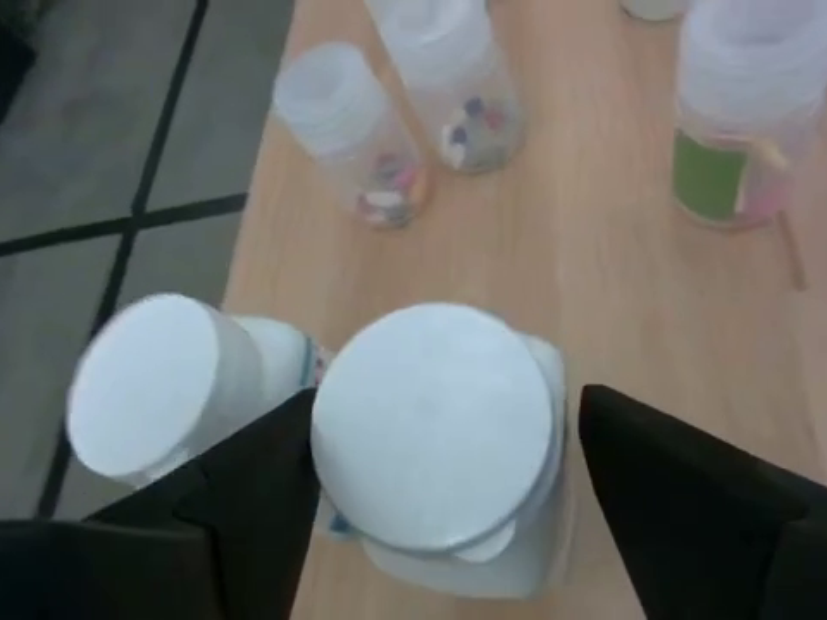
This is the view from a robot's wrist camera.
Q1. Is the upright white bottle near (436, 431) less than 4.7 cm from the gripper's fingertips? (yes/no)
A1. Yes

